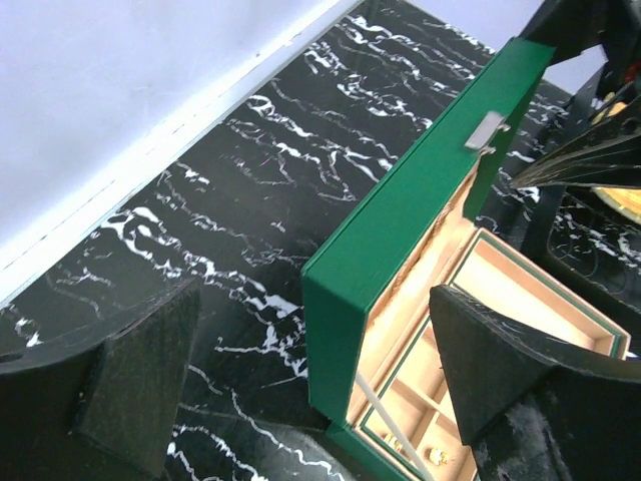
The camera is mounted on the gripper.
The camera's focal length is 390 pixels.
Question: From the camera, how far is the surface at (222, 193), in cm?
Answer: 40.3 centimetres.

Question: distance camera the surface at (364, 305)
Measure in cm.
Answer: 13.5 centimetres.

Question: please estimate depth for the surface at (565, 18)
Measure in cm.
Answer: 25.3 centimetres.

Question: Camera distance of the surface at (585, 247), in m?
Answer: 0.476 metres.

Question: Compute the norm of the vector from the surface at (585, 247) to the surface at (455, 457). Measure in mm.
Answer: 332 millimetres.

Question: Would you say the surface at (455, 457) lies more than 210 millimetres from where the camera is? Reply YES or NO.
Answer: YES.

